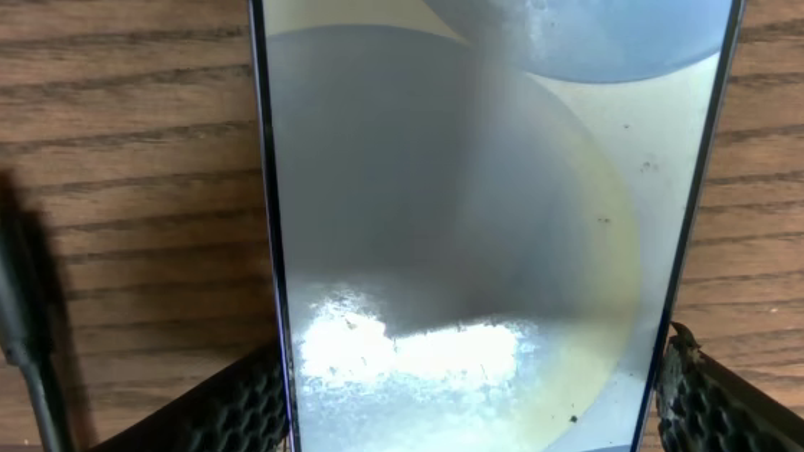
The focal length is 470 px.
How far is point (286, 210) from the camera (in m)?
0.081
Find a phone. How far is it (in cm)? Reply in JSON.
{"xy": [492, 74], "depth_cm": 7.6}
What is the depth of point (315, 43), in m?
0.074
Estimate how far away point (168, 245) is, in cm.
8.5
